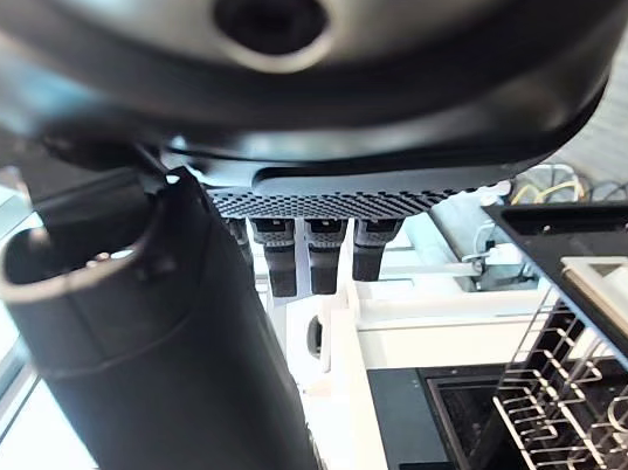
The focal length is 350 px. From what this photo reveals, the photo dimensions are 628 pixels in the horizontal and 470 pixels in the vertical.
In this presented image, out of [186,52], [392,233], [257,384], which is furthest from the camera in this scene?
[392,233]

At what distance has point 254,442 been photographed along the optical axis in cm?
6.3

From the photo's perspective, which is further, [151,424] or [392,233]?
[392,233]

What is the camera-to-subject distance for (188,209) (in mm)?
58

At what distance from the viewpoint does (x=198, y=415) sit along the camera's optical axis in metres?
0.056

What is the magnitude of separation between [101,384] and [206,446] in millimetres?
21

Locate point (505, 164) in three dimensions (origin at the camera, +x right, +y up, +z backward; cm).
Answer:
(3.1, 1.1, -5.8)

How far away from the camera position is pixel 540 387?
544mm

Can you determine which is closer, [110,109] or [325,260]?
[110,109]

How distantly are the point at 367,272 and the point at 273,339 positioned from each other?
0.114 meters

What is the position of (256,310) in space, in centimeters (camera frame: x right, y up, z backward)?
(-1.1, -1.5, -6.8)

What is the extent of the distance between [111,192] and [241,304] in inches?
1.09

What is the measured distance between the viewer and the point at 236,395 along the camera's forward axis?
60mm

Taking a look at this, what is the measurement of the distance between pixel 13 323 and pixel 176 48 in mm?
43

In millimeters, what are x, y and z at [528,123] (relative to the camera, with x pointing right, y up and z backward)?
(31, 16, -52)

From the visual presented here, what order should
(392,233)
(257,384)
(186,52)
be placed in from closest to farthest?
1. (186,52)
2. (257,384)
3. (392,233)

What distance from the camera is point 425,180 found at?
2.50 inches

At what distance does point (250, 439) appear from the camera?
0.062m

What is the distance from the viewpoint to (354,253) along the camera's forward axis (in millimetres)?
176

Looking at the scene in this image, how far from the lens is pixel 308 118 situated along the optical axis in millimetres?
49

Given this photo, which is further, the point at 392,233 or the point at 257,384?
the point at 392,233
